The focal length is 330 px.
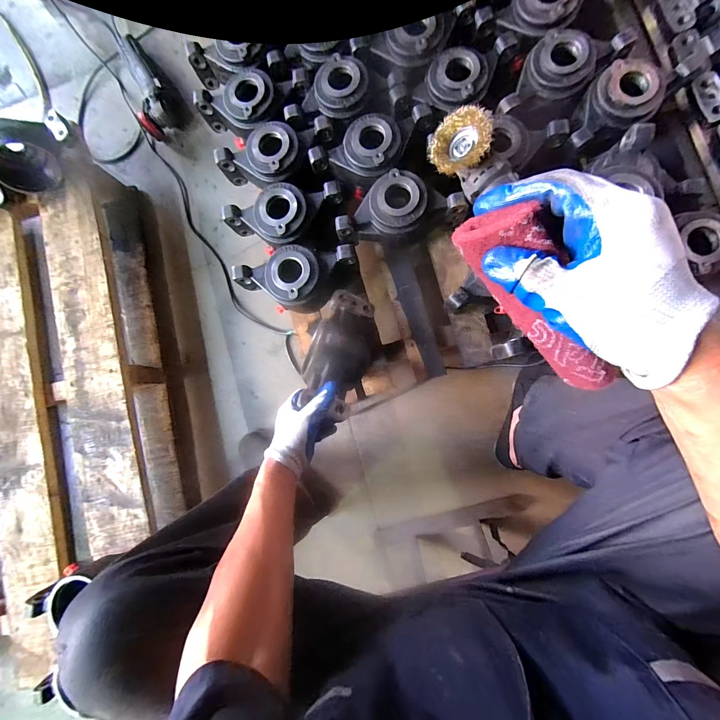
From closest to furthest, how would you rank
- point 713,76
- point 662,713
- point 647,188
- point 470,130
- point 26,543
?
point 662,713 < point 647,188 < point 470,130 < point 713,76 < point 26,543

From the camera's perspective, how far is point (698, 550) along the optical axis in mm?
271

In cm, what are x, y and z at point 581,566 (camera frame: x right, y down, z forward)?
(22.6, 21.0, 33.5)

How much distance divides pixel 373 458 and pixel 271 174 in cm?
61.4

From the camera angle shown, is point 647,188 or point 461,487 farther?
point 461,487

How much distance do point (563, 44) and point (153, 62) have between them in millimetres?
991

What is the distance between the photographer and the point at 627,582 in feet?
0.995

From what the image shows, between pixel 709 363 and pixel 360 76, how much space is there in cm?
68.7

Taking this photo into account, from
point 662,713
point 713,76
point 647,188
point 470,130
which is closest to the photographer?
point 662,713

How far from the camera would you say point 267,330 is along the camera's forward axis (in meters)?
0.796

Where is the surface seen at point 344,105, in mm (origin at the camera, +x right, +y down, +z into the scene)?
(-28, -457, 592)

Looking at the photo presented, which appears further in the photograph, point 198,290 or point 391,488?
point 198,290

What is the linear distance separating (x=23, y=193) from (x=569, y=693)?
1208 millimetres

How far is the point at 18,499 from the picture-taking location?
0.725m

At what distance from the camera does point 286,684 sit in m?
0.295

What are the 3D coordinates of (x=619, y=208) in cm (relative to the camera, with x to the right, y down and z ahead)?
(14.0, -8.2, 17.8)

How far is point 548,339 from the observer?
0.243 meters

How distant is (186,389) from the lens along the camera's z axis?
0.808 m

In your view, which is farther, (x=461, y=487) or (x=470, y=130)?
(x=461, y=487)

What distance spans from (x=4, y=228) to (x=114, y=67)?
0.536 meters

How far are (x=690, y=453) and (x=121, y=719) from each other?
0.506 m

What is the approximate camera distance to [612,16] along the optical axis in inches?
24.96

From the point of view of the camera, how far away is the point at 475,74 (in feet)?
1.838
